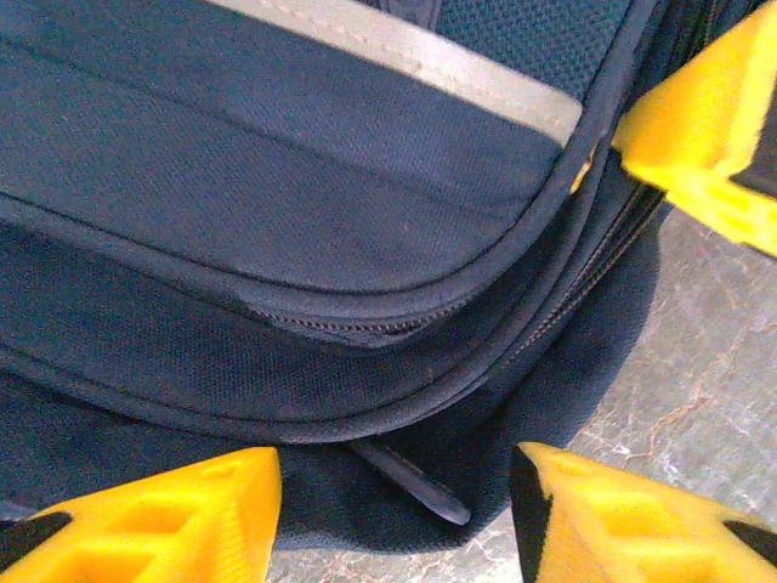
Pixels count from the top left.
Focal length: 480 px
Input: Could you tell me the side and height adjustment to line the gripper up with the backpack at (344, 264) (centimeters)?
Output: left by 0.9 / up by 3.7
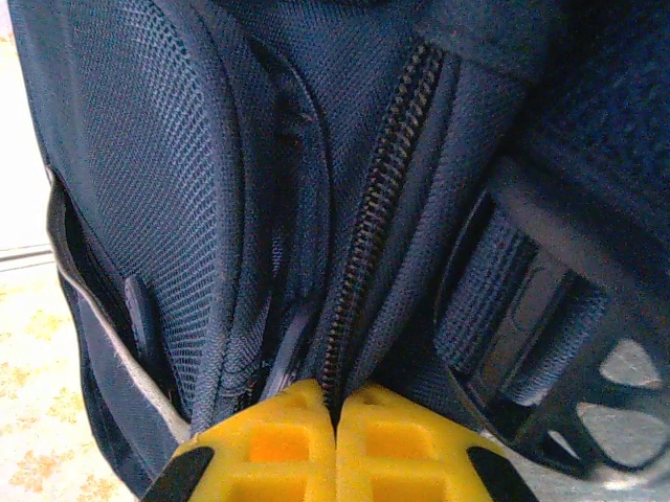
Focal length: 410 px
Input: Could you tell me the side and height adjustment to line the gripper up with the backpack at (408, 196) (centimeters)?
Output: right by 1.1 / up by 5.0
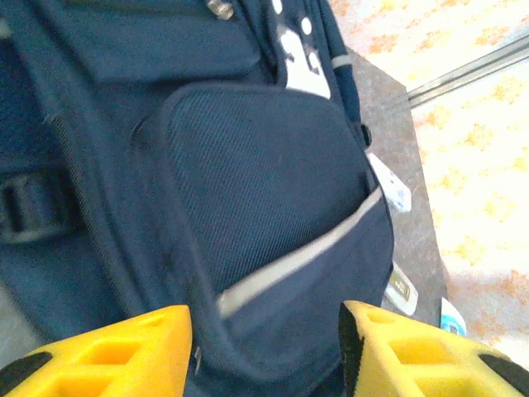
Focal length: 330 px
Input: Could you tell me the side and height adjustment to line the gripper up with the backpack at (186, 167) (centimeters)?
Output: left by 4.0 / up by 1.5
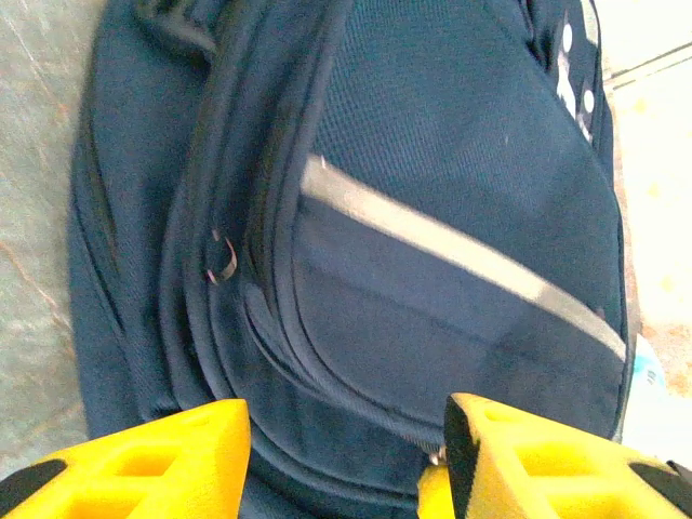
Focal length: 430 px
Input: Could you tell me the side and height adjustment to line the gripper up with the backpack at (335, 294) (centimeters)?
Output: left by 0.3 / up by 0.8
